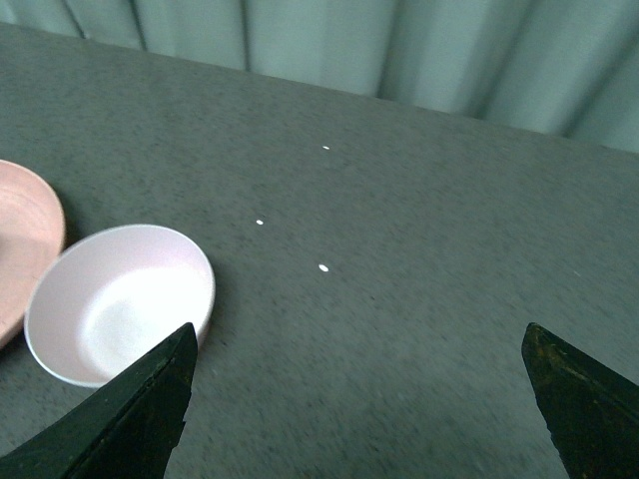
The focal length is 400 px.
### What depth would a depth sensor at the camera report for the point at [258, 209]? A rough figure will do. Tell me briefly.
0.38 meters.

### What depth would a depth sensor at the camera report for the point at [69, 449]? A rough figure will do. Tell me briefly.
0.06 meters.

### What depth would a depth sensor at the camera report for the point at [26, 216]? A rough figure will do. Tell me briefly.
0.35 meters.

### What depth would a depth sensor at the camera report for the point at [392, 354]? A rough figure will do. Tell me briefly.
0.30 meters.

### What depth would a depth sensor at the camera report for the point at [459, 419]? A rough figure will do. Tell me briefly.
0.27 meters.

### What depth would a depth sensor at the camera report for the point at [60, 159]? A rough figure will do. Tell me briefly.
0.41 meters.

